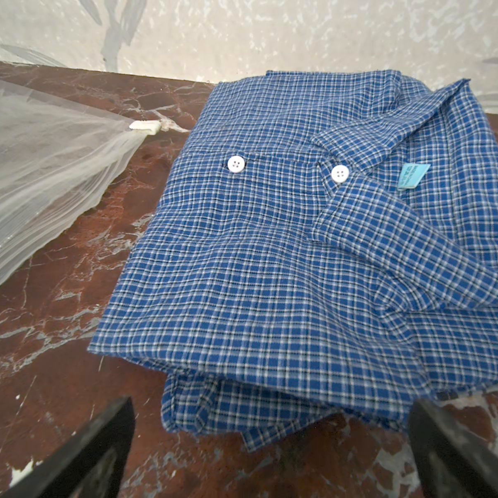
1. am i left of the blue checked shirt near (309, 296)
yes
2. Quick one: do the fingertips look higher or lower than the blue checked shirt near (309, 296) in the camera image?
lower
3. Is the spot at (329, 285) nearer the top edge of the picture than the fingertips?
yes
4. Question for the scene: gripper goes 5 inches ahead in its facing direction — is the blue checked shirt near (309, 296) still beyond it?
no
